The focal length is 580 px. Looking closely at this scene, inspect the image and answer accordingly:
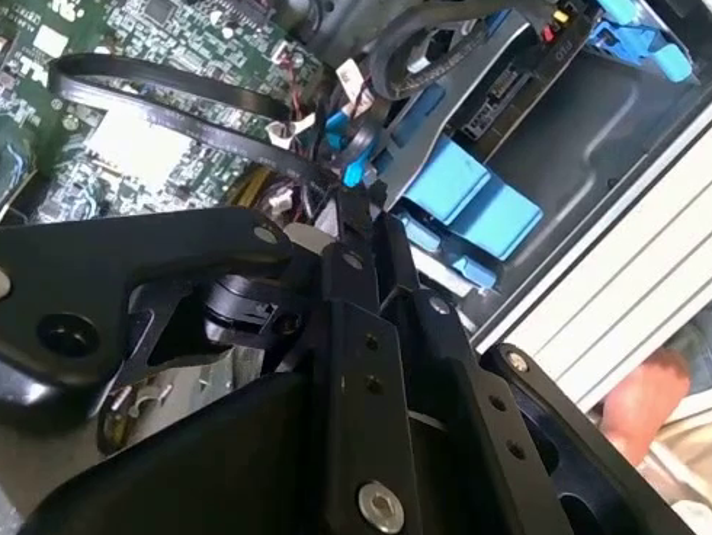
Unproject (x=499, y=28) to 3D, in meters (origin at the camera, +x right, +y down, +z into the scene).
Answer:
(0.053, -0.089, 0.212)

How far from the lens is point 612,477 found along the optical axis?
94 mm

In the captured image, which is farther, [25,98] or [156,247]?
[25,98]

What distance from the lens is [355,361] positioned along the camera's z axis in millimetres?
86

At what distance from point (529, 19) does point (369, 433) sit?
0.164m

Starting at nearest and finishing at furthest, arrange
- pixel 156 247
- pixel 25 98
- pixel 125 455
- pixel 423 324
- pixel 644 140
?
1. pixel 125 455
2. pixel 156 247
3. pixel 423 324
4. pixel 644 140
5. pixel 25 98

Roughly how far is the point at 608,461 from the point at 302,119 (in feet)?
0.635

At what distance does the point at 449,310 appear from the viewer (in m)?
0.122

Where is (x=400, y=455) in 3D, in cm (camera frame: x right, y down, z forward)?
(0.6, 2.4, 7.3)

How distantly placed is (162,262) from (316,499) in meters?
0.043

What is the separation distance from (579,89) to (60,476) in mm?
276

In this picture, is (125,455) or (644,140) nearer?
(125,455)

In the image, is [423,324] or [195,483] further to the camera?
[423,324]

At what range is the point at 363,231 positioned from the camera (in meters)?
0.135

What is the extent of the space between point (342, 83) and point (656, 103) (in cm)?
14.0

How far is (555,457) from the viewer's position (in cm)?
10.3

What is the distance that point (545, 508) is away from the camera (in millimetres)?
75

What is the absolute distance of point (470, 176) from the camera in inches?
8.47

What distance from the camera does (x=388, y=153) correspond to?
0.243m

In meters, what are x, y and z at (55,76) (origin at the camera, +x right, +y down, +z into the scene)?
(-0.082, -0.053, 0.153)

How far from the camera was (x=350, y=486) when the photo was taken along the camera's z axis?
0.215 ft

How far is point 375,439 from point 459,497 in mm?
17

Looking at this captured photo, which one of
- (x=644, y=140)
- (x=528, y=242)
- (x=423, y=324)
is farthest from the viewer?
(x=528, y=242)
